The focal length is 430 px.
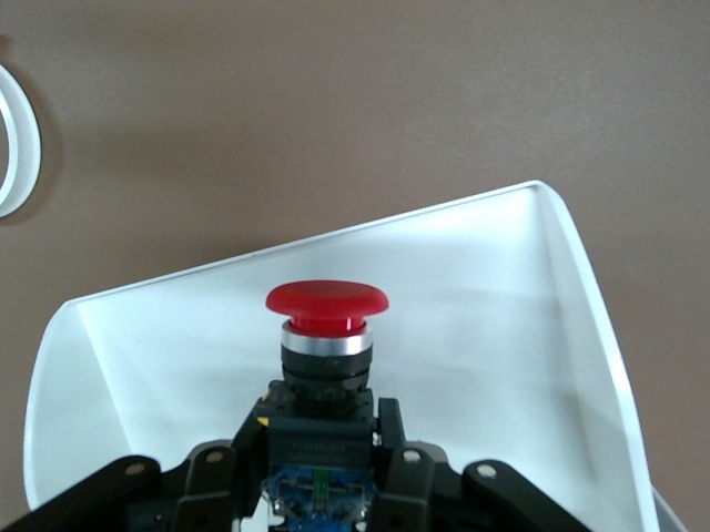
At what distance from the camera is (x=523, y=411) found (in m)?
0.22

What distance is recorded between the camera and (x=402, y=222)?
202mm

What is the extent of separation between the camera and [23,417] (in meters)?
0.46

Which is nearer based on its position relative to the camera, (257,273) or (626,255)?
(257,273)

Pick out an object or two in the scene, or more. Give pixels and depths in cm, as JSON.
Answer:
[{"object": "red button", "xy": [326, 300], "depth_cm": 14.2}]

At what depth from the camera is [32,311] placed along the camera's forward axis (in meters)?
0.43

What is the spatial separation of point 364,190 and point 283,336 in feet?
0.73

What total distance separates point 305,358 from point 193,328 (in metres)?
0.14

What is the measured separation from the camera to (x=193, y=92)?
35.8 cm

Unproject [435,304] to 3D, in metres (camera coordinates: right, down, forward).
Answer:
(0.038, 0.018, 0.212)

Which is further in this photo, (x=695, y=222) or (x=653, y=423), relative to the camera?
(x=653, y=423)

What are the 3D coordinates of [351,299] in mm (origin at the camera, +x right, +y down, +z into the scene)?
(-2, 11, 144)

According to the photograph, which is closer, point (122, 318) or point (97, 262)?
point (122, 318)

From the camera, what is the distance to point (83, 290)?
414 mm

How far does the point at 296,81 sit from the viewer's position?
0.34 meters

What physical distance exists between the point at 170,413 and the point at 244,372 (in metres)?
0.07

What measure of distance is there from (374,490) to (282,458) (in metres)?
0.03

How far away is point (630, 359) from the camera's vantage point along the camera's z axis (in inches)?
13.21
